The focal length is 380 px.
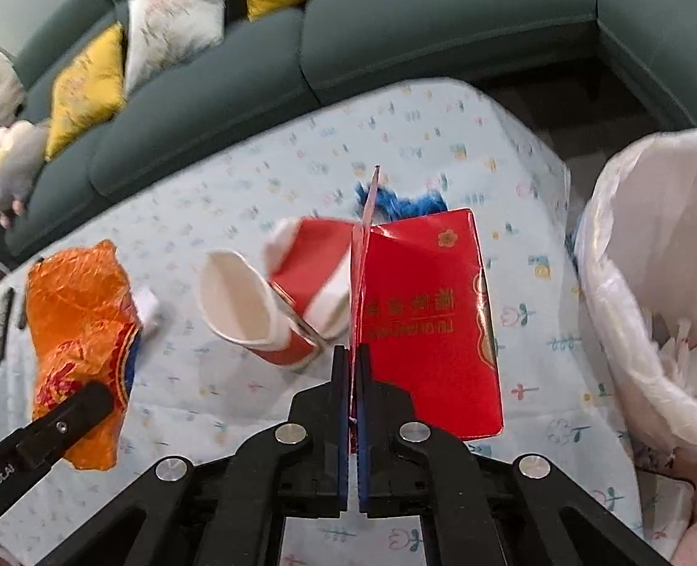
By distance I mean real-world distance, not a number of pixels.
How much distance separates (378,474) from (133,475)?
12.92 inches

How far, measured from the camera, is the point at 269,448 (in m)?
0.076

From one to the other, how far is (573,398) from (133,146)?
104.5 centimetres

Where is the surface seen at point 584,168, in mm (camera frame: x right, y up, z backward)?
(558, 266, -752)

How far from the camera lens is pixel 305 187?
0.376m

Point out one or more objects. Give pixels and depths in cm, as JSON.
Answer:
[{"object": "paper cup", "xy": [252, 309], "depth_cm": 22.4}, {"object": "red envelope", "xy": [431, 318], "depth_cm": 14.0}]

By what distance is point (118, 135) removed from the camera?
881 mm

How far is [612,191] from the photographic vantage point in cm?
21.6

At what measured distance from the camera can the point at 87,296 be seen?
6.69 inches

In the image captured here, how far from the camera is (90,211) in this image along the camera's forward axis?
97.3cm

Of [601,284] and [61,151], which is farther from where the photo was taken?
[61,151]

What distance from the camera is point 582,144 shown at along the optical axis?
2.558ft

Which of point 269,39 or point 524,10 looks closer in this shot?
point 524,10

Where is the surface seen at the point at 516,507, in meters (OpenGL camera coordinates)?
(0.034, -0.046, -0.062)

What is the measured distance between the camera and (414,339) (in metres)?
0.139

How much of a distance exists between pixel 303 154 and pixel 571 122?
0.811 m

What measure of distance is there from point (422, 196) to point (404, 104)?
0.142 meters

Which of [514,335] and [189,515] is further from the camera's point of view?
[514,335]
